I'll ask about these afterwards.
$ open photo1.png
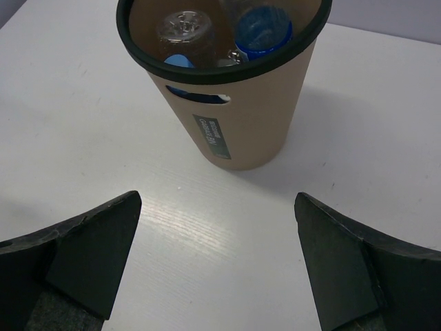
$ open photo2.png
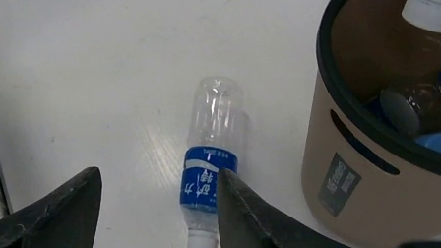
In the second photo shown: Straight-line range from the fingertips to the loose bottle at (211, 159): 0.297 meters.
